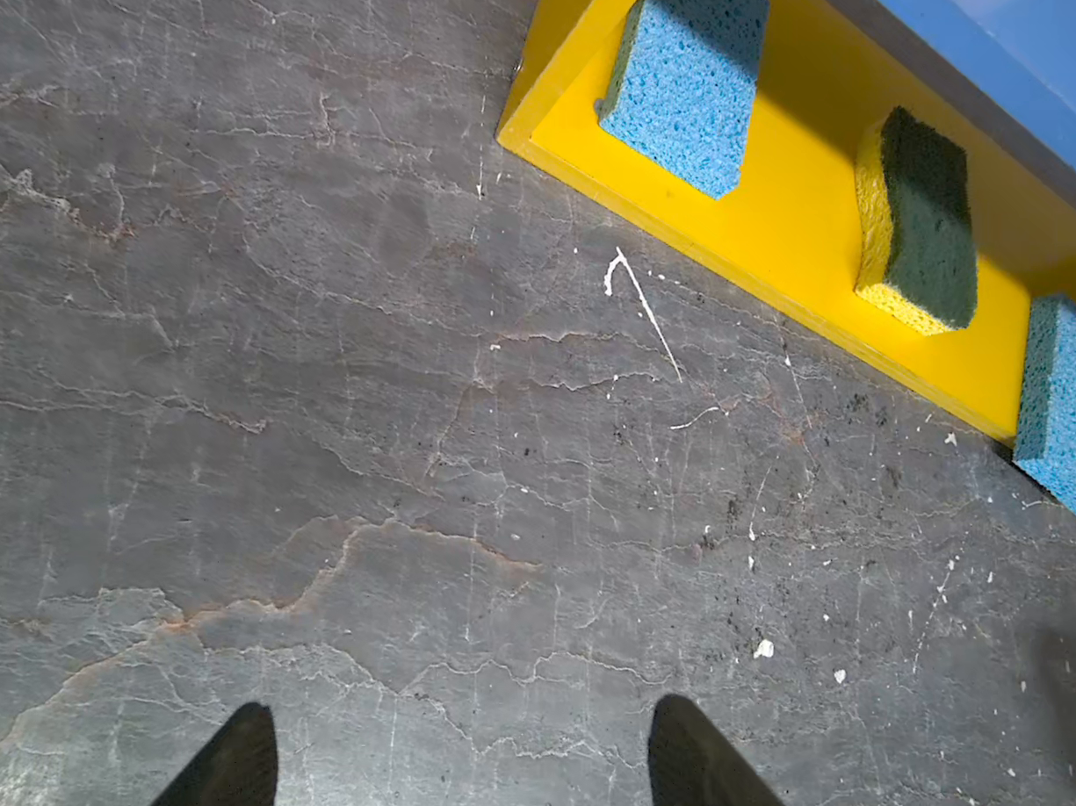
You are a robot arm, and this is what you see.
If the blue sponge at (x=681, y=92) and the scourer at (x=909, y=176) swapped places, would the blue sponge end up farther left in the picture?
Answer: No
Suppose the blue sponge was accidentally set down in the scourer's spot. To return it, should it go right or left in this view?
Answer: Left
